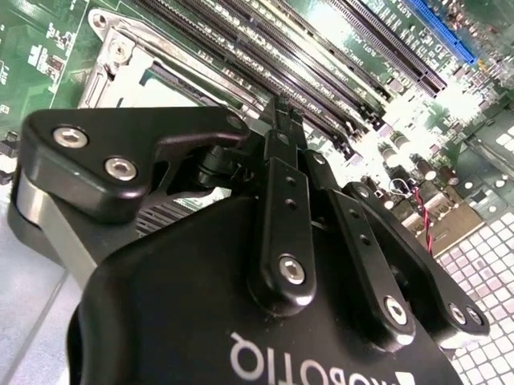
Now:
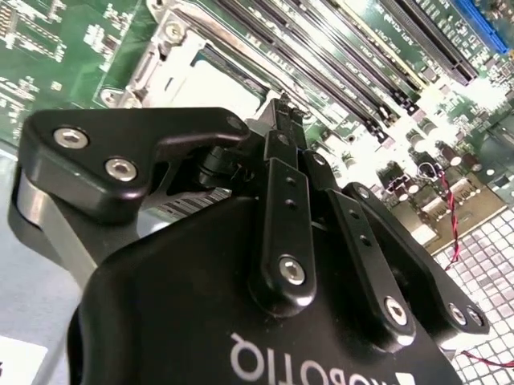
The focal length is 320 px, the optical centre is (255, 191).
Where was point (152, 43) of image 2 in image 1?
[99, 63]
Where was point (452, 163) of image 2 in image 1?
[427, 177]
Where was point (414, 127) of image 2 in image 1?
[386, 141]
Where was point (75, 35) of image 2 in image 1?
[18, 57]
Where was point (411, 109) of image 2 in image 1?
[377, 124]
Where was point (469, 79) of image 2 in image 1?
[437, 90]
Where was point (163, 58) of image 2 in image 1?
[111, 78]
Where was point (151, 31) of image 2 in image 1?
[96, 51]
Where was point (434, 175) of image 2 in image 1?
[408, 191]
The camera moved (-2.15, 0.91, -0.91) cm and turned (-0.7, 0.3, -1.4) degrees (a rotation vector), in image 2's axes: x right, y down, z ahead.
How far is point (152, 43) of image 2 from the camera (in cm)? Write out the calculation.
Match in image 1: (99, 63)
Lens distortion: small
Corrected for the turn = (99, 63) rotated by (0.7, -0.3, 1.4) degrees = (99, 54)
Disparity in x = 99 − 152 = -53 px
Pixels from centre = 99 − 255 = -156 px
Depth = (focal length × move right − pixels from centre × move ahead) / disparity = (320 × (-2.15) − (-156) × (-0.91)) / (-53) = (-688 − 141.96) / (-53) = -829.96 / (-53) = 15.7 cm
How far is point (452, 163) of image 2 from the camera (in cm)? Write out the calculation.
Match in image 1: (427, 177)
Lens distortion: small
Corrected for the turn = (427, 177) rotated by (0.7, -0.3, 1.4) degrees = (425, 177)
Disparity in x = 425 − 452 = -27 px
Pixels from centre = 425 − 255 = 170 px
Depth = (focal length × move right − pixels from centre × move ahead) / disparity = (320 × (-2.15) − 170 × (-0.91)) / (-27) = (-688 − (-154.7)) / (-27) = -533.3 / (-27) = 19.8 cm
